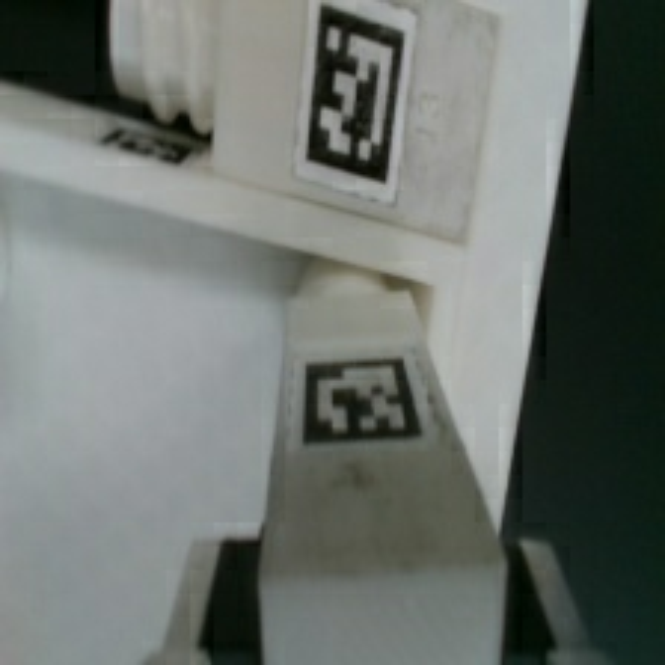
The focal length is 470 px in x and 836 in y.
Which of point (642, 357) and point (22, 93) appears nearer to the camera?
point (22, 93)

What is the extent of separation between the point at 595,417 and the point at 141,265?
0.150 m

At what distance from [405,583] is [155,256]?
10.6cm

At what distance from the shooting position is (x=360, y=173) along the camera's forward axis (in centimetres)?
11.5

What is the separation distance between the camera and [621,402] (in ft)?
0.526

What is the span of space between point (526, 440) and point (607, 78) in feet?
0.225

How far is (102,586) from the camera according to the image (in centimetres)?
15.7

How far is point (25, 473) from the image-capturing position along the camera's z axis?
5.87 inches

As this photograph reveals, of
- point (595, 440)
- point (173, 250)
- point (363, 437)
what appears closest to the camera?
point (363, 437)

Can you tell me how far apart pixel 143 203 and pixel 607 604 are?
17.5 cm

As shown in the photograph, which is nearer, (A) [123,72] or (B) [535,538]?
(A) [123,72]

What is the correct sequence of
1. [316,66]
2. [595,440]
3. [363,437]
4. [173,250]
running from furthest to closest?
[595,440] > [173,250] > [316,66] > [363,437]

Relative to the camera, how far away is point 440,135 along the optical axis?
0.115 m

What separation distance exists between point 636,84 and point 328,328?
4.33 inches

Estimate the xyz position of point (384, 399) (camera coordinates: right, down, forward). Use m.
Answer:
(0.008, 0.007, 0.082)

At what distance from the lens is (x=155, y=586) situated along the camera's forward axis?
6.25 inches

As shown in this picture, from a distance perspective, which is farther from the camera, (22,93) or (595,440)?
(595,440)

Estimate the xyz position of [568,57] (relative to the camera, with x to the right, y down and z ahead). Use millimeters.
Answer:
(56, -36, 113)

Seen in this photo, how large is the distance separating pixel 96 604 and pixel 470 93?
148mm

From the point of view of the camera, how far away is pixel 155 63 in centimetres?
11.2

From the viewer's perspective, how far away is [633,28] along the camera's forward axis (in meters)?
0.139

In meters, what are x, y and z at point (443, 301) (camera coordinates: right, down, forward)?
(0.028, -0.004, 0.122)

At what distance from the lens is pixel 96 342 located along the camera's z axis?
143 mm
